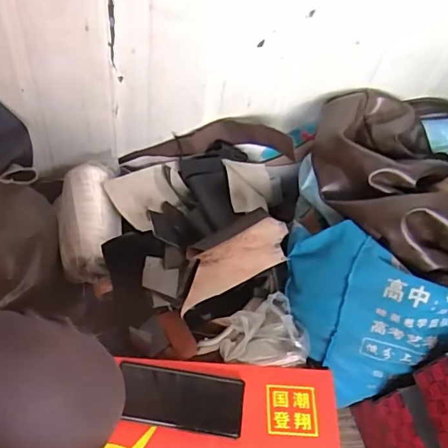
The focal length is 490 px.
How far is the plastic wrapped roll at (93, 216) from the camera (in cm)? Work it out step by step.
Edge pixels: (84, 163), (95, 284)
True span ≈ 17.3 cm
Span in pixels = √((95 − 84)² + (284 − 163)²) = 121 px
Distance = focal length × true span / span in pixels = 490 × 17.3 / 121 = 70.1 cm
